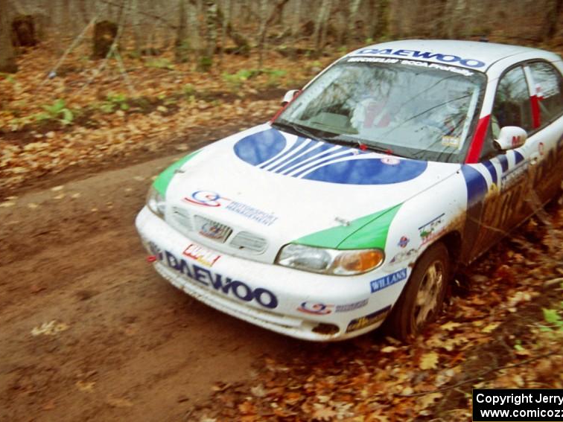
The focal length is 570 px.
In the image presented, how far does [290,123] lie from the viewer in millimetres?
4933

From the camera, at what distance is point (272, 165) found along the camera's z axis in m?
4.20

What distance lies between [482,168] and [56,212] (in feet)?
14.1

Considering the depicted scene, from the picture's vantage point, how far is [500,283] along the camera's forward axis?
15.9ft

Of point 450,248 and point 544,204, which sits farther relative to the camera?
point 544,204

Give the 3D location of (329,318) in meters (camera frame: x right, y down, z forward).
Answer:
(0.29, 0.66, 3.44)

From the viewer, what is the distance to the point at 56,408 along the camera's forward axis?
11.2 feet

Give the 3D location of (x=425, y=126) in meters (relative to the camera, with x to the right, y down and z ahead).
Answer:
(1.12, -0.66, 4.41)

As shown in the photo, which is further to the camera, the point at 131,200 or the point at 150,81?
the point at 150,81

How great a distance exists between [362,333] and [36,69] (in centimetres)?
1020

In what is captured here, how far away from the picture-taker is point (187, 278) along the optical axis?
3919mm

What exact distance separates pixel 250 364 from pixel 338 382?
60 centimetres

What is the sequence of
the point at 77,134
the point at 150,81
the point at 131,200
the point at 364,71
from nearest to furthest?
the point at 364,71
the point at 131,200
the point at 77,134
the point at 150,81

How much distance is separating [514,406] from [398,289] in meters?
0.94

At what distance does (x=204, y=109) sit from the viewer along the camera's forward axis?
9.57 metres

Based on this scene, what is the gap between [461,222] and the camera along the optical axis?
403cm

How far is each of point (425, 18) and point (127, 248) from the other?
1266cm

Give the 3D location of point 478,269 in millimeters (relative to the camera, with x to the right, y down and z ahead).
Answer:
(1776, 530, 5085)

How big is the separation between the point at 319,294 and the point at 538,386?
4.40 ft

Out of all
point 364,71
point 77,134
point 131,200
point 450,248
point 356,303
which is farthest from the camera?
point 77,134

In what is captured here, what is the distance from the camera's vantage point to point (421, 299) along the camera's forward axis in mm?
3972

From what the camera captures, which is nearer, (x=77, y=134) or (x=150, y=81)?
(x=77, y=134)

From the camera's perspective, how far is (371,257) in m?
3.44
